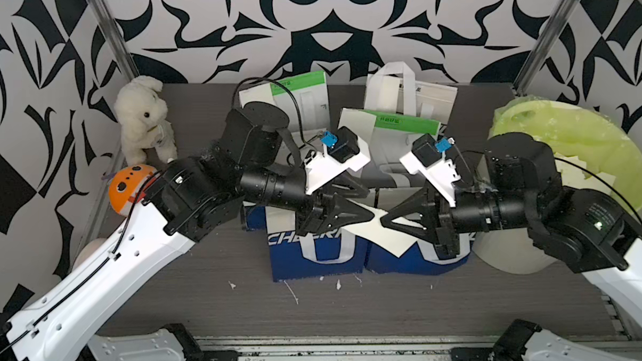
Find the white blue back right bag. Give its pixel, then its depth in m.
(391, 87), 0.894 m
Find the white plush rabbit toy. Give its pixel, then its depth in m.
(143, 111), 0.929 m
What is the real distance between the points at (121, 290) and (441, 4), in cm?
99.7
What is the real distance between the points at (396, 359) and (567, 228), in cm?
49.2
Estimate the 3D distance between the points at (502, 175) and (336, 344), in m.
0.53
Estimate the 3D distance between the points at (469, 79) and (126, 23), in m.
1.03
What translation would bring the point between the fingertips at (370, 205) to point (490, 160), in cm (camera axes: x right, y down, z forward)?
13.0, -7.1, -9.0
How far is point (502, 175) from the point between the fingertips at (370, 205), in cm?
17.8
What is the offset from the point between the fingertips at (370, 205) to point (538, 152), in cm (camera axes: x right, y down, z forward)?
16.8, -8.2, -12.0
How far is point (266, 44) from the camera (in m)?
1.18
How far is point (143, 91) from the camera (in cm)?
95.6
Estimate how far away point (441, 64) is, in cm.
124.5
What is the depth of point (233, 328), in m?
0.81
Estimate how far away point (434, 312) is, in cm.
82.8
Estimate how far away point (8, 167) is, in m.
0.77
